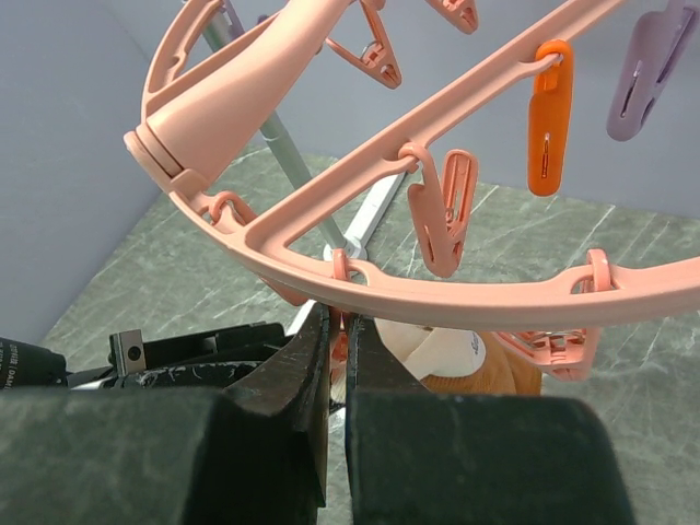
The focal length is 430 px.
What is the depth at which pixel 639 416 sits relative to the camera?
41.8 cm

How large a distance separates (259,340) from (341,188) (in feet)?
0.41

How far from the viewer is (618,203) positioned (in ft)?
1.78

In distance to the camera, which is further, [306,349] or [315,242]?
[315,242]

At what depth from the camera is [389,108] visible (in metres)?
0.61

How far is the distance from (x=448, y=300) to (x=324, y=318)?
0.04 metres

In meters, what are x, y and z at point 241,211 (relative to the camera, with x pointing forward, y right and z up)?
(0.160, -0.044, 0.018)

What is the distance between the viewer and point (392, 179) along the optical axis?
66.0 cm

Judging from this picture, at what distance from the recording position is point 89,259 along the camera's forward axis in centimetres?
79.2

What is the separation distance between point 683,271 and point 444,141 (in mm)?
535

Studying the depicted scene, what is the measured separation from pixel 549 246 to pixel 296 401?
538 millimetres

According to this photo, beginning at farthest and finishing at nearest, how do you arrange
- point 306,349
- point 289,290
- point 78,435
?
point 289,290 > point 306,349 > point 78,435

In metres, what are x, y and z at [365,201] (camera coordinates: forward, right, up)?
(0.652, 0.012, 0.088)

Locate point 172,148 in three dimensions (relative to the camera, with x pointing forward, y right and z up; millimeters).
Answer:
(156, -68, 41)

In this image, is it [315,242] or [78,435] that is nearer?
[78,435]

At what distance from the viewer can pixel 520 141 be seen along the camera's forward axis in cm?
54.2

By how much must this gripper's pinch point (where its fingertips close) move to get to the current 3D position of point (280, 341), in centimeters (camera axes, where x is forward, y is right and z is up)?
(9.5, -3.9, -2.8)

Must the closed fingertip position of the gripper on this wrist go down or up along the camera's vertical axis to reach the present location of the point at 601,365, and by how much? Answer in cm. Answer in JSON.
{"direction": "down", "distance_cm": 9.4}

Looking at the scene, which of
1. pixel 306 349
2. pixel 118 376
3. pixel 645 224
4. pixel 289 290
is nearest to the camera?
pixel 306 349

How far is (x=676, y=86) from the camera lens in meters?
0.40

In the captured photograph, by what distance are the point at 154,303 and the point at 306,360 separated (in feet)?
2.27

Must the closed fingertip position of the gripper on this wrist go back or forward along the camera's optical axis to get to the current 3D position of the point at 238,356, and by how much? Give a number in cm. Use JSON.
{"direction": "forward", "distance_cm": 6.4}

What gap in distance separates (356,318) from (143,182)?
857 mm

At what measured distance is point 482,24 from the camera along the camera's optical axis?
17.43 inches

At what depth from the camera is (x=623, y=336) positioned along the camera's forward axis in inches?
18.13

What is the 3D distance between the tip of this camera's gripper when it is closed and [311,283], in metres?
0.03

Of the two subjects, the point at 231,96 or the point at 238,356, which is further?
the point at 238,356
